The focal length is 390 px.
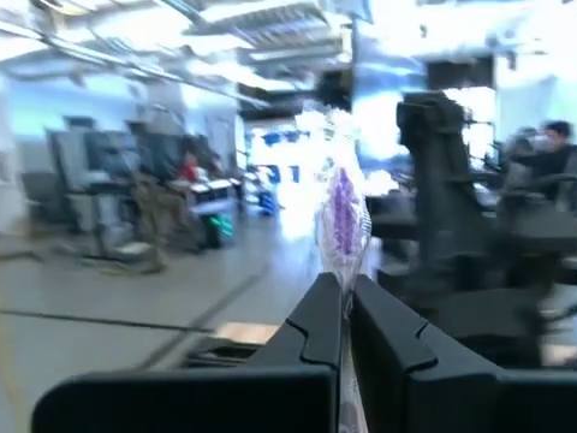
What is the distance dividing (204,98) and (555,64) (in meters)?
4.19

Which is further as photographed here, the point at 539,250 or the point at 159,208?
the point at 159,208

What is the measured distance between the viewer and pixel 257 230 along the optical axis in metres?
5.43

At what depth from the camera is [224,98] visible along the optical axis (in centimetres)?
529.0

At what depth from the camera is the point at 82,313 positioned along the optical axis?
3.07 meters

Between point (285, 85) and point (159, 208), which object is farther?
point (285, 85)

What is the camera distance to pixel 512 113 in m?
4.33

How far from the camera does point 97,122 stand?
192.13 inches

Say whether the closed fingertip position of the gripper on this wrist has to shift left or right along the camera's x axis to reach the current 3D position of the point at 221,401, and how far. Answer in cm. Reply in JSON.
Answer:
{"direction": "left", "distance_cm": 2.2}

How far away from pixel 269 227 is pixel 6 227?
3128mm

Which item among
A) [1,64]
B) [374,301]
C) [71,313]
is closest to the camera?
[374,301]

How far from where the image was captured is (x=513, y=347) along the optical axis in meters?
0.23

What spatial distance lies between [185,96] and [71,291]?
9.209 ft

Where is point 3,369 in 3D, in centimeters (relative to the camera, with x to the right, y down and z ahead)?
(-166.6, 89.6, 232.8)

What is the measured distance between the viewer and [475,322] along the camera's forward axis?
0.762 ft

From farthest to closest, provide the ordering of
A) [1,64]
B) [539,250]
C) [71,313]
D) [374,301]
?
[1,64] → [71,313] → [539,250] → [374,301]

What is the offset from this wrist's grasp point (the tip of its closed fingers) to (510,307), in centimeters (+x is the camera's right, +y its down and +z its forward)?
(11.9, 3.5, 12.0)

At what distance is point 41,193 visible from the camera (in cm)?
455.3

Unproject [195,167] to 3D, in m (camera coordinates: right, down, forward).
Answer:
(-1.169, -0.615, 4.989)

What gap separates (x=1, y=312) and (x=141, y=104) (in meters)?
2.92

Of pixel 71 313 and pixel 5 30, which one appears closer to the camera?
pixel 71 313

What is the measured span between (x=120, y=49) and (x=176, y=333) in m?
3.76

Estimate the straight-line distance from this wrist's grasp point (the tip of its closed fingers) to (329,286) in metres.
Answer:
0.01

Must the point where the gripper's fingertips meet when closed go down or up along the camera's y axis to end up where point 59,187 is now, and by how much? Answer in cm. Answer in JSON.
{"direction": "up", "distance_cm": 35.7}

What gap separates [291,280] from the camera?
354.4 cm

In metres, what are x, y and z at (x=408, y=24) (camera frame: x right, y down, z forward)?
(1.324, -2.118, 4.235)

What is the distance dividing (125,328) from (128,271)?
56.10 inches
